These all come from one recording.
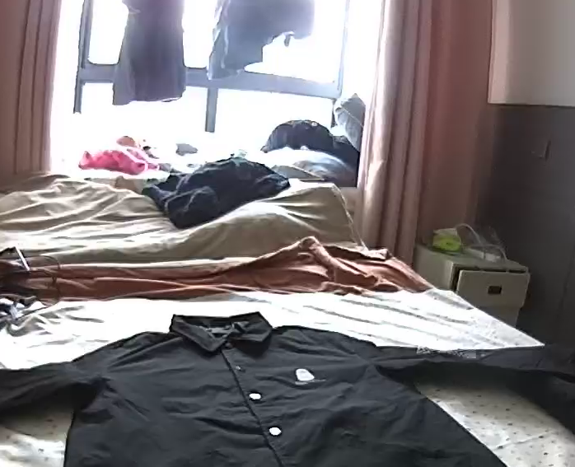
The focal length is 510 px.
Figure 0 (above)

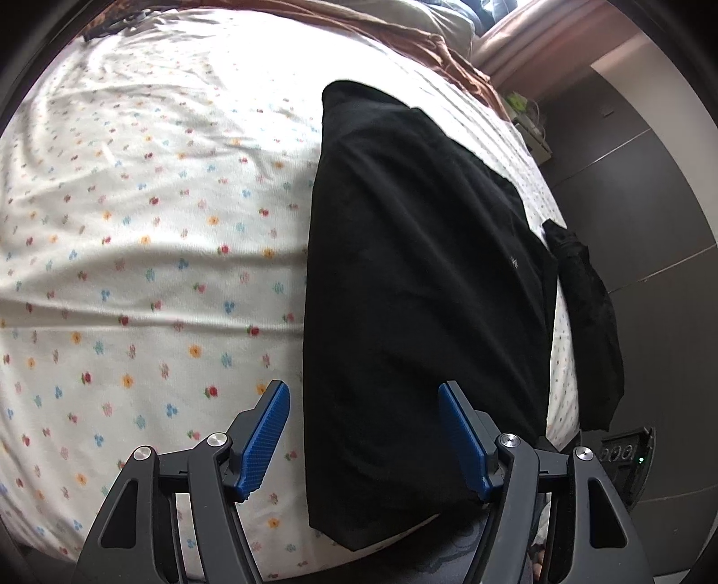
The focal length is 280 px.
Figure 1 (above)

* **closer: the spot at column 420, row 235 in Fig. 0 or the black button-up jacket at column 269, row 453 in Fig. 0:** black button-up jacket at column 269, row 453 in Fig. 0
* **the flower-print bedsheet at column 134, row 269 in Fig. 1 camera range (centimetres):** 11.7
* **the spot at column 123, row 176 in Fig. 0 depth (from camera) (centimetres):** 187.5
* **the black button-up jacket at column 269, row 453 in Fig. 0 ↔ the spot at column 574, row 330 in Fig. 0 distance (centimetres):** 168.7
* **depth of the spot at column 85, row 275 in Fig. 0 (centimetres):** 110.8
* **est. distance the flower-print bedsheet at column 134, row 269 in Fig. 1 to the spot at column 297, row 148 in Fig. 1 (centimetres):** 16.2
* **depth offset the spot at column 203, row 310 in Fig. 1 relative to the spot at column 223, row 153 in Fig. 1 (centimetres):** -3.2
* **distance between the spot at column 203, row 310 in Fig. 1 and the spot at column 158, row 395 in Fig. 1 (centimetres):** 5.4
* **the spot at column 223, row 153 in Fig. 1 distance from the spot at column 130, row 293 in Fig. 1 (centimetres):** 12.6
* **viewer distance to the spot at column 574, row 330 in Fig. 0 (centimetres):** 174.1
